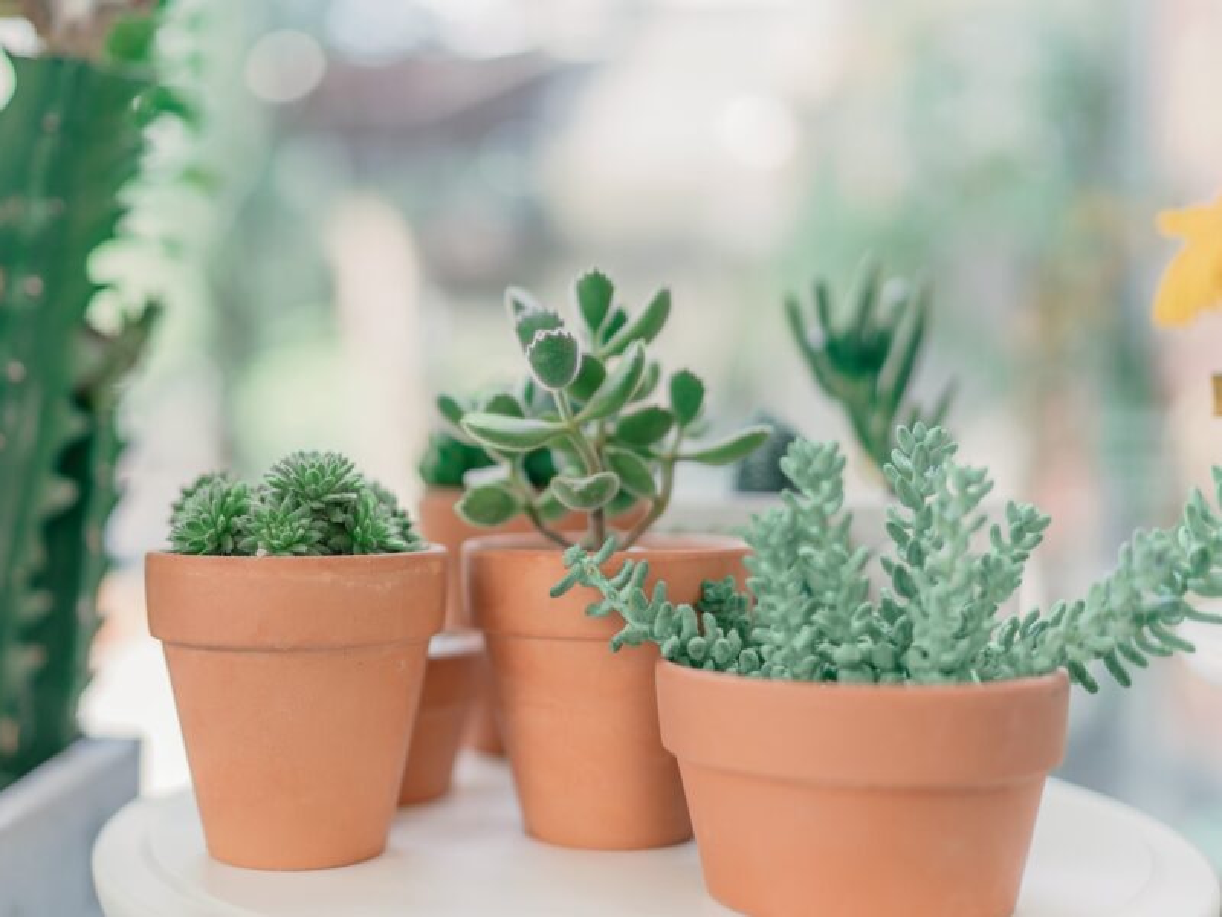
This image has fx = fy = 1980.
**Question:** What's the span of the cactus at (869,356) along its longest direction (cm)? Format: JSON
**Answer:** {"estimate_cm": 7.6}

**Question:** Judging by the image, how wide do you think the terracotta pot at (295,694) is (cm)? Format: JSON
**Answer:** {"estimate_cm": 8.6}

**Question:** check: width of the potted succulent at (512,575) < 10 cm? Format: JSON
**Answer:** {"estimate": true}

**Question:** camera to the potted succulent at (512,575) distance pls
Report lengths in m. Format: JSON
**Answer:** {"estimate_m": 0.572}

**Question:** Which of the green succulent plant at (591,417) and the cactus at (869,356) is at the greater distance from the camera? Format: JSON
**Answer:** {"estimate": "cactus"}

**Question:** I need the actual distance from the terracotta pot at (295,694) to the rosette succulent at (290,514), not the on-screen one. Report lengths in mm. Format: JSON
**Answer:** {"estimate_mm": 50}

